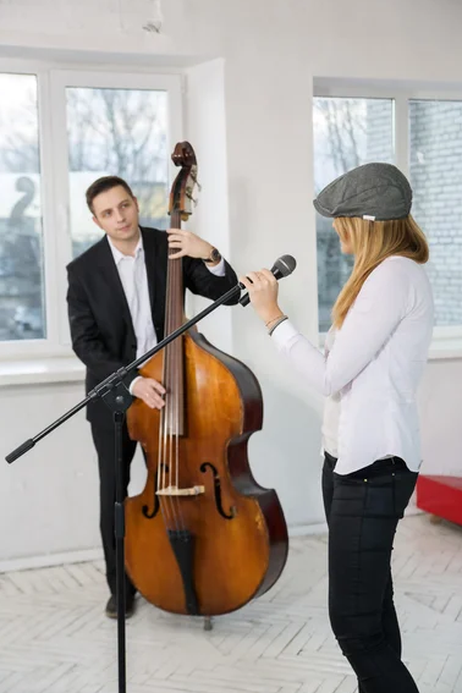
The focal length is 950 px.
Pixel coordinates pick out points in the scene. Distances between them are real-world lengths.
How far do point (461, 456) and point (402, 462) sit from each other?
2916mm

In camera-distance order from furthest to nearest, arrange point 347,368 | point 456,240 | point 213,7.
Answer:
point 456,240 > point 213,7 > point 347,368

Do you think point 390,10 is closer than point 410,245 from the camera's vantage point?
No

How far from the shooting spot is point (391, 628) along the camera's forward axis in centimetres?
229

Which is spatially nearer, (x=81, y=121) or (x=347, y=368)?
(x=347, y=368)

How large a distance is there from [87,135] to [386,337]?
8.93 ft

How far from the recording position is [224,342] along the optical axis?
4391 millimetres

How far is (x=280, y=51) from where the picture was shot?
4.30 metres

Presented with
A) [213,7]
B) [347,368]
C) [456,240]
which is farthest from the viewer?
[456,240]

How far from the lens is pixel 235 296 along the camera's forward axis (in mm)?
2310

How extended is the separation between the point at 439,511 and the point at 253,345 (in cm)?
121

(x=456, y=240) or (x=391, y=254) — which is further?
(x=456, y=240)

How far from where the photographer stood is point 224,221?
4.30 meters

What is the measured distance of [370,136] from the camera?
497cm

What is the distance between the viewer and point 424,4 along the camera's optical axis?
4545mm

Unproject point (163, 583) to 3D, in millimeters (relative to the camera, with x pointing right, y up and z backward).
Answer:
(-233, -814, -3279)

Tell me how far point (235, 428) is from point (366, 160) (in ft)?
7.75

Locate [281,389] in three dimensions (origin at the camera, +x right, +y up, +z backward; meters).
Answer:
(0.24, -0.20, -4.43)

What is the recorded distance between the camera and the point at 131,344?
3484 millimetres

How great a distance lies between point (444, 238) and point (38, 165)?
2233 mm

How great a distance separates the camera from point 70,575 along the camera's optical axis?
4.04 meters

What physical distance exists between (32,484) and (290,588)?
121cm

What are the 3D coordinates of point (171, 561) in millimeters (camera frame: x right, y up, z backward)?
(-200, -727, -3230)
